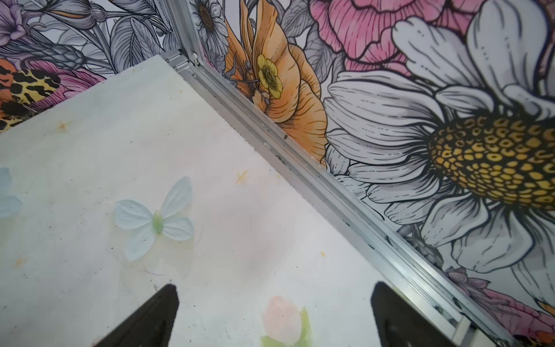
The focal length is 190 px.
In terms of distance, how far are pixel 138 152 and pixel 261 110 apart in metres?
0.23

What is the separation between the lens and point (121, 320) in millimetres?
215

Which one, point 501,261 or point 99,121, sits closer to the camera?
point 501,261

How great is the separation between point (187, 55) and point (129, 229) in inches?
14.62

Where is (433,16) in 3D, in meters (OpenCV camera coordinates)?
(0.115, -0.109, 0.139)

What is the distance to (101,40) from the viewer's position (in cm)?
35.0

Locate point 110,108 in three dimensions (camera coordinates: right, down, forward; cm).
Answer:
(-28.6, -11.8, 34.2)

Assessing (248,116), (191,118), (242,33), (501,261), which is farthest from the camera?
(248,116)

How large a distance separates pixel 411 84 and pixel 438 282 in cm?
25.2

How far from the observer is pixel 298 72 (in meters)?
0.27

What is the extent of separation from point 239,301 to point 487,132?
281 mm

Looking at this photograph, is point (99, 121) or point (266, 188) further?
point (99, 121)

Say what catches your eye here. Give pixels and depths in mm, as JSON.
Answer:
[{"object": "wall", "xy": [420, 120], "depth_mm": 187}]

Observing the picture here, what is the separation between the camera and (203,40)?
0.41 meters

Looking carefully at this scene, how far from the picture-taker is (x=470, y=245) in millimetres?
224

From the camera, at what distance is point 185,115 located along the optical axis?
0.34 meters

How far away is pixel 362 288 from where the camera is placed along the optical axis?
0.788 ft

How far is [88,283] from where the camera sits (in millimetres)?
229
